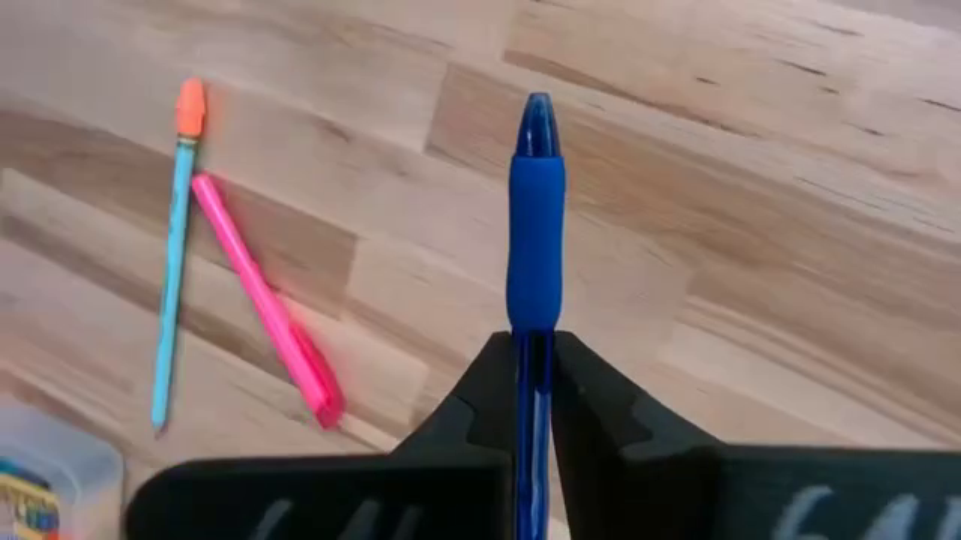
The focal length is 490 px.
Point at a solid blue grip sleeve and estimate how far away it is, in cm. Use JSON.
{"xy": [535, 263], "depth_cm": 9.0}
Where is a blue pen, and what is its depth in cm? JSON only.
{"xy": [538, 162], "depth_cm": 8.6}
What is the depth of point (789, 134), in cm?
16.3
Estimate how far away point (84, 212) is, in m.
0.262
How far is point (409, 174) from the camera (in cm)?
20.5
